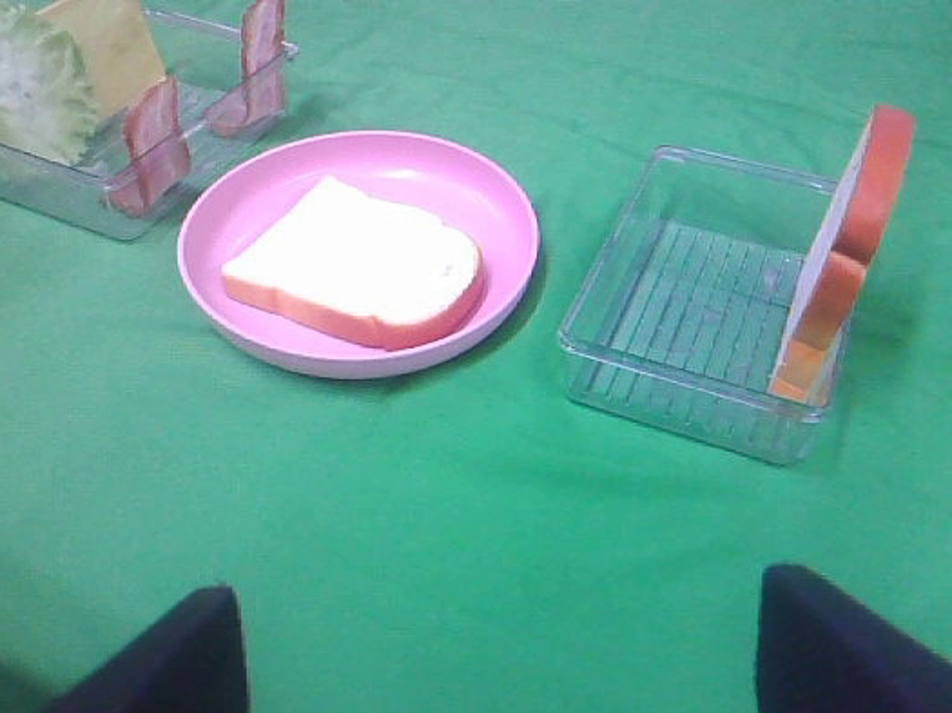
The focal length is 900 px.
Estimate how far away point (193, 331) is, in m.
0.51
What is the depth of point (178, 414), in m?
0.47
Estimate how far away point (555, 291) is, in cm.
53.4
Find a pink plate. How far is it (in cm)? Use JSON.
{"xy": [441, 176], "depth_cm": 58.8}
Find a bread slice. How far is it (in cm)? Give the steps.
Position in the image: (369, 271)
Endpoints: (266, 232), (474, 307)
Size in pixels = √((474 - 266)² + (307 - 232)²) = 221 px
True size ≈ 12.9 cm
Distance from the camera = focal length · true size / size in pixels = 900 · 12.9 / 221 = 52.5 cm
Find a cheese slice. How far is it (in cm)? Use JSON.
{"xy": [111, 35], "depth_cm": 59.2}
